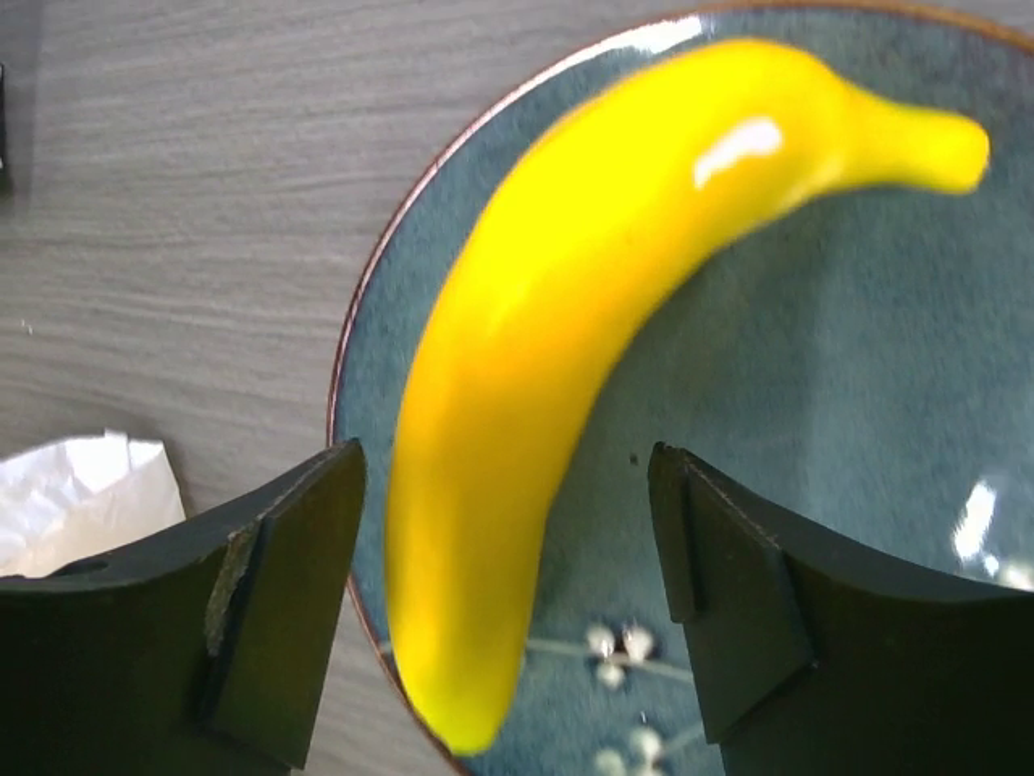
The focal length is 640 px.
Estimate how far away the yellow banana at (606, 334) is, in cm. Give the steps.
Actual size ≈ 12.4 cm
Opposite edges: (386, 589), (834, 73)
Apparent size = √((834 - 386)² + (589 - 73)²) = 683 px
Depth = focal length · actual size / apparent size = 640 · 12.4 / 683 = 11.6 cm
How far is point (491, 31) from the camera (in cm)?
19.2
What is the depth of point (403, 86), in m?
0.205
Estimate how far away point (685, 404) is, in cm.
16.3
